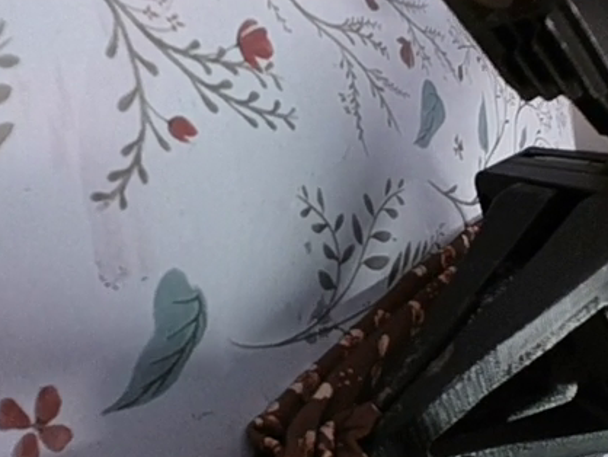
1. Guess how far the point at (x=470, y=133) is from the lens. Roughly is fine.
about 207 millimetres
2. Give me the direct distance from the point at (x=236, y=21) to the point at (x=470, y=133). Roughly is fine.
about 137 millimetres
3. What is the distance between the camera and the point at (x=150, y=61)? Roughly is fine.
about 86 millimetres
